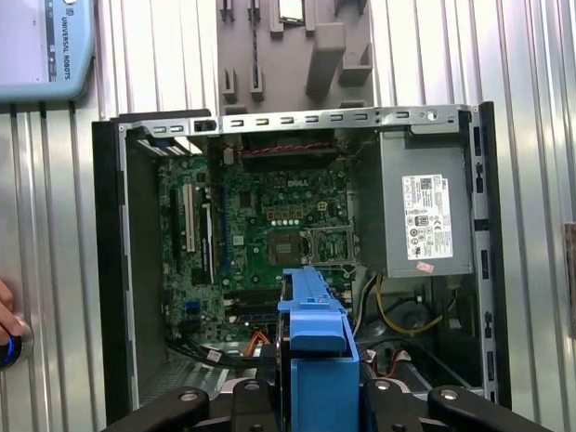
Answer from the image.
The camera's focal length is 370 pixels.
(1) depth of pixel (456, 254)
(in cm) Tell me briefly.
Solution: Roughly 33.9cm from the viewpoint.
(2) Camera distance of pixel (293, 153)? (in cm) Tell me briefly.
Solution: Somewhere near 33.9cm.
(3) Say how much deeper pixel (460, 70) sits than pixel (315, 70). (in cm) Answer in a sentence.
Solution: It's 9.0cm deeper.
